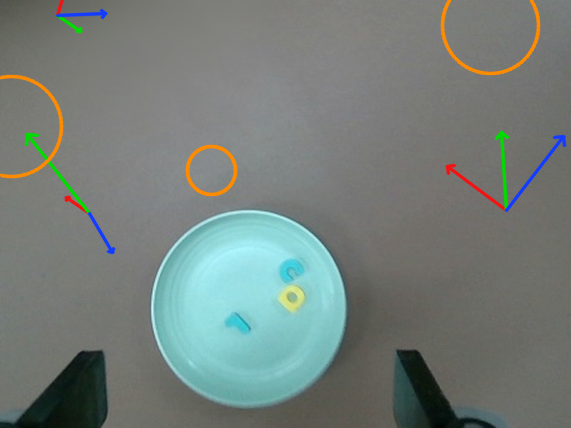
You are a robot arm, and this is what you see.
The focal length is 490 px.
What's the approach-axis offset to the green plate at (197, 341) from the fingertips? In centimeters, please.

~33.4 cm

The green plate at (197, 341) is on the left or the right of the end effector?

left

